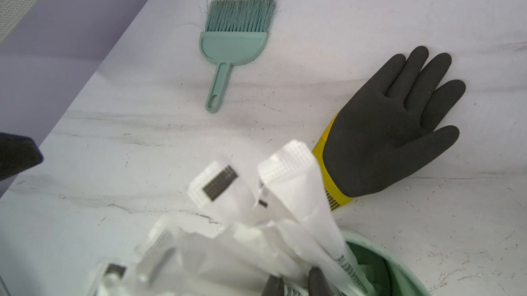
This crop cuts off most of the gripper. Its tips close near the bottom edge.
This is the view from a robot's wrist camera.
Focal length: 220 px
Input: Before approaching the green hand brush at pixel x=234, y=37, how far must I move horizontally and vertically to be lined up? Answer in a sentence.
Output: Go 100 millimetres left and 93 millimetres up.
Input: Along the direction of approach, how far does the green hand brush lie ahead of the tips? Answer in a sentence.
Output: The green hand brush is 332 millimetres ahead.
